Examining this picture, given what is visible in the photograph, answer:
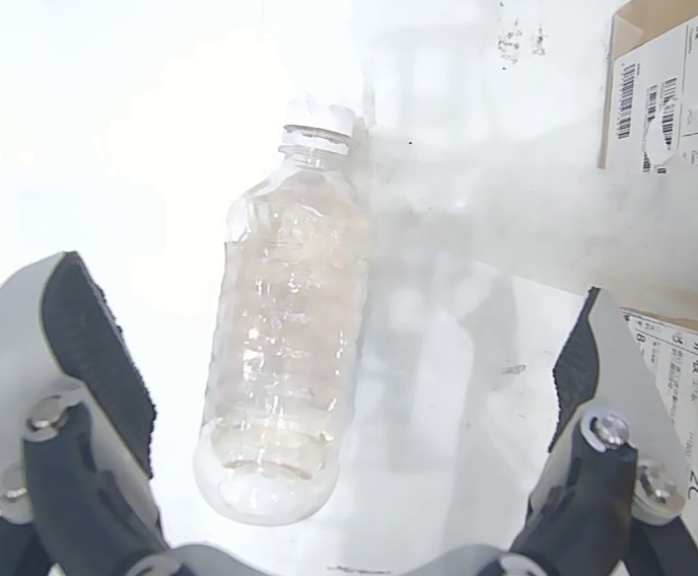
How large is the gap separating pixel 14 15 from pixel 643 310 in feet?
1.05

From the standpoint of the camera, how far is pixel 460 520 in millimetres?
279

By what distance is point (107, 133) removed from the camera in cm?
23.2

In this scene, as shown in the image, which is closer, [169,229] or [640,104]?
[640,104]

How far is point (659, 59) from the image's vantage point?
0.19m

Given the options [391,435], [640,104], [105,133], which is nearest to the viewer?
[640,104]

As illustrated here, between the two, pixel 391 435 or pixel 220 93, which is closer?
pixel 220 93

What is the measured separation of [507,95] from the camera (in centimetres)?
23.3

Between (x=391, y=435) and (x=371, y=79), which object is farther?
(x=391, y=435)

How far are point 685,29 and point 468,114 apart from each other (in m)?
0.09

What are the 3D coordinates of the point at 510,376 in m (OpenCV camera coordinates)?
(0.087, 0.048, 0.262)

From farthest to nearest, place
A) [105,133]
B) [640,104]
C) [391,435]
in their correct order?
1. [391,435]
2. [105,133]
3. [640,104]

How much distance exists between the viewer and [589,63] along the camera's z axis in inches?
9.11

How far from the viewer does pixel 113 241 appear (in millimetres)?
242

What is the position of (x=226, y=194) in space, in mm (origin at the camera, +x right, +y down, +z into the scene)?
(-61, -47, 239)

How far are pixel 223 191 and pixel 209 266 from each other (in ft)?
0.13

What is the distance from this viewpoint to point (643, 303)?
20.2 cm

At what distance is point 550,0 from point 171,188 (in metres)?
0.21

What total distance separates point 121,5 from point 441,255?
0.20 metres

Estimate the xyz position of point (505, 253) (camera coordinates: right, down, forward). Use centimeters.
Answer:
(8.0, -1.8, 24.9)

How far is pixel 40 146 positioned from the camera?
0.23 m

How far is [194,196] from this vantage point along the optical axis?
0.785ft

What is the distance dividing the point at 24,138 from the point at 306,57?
0.479 feet
